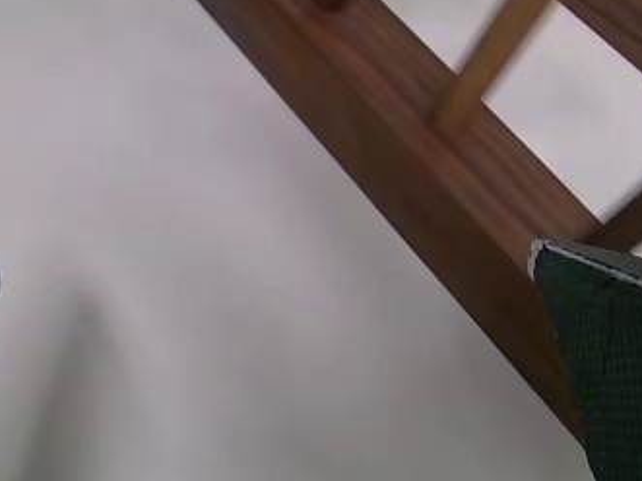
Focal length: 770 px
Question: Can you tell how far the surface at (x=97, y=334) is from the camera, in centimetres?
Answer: 13.2

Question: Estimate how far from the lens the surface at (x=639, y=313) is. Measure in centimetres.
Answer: 8.6

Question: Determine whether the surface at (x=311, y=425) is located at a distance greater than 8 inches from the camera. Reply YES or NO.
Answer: NO.

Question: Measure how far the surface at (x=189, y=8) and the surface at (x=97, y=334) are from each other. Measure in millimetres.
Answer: 96

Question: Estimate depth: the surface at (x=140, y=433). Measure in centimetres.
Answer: 12.5

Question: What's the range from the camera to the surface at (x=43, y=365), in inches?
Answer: 4.9

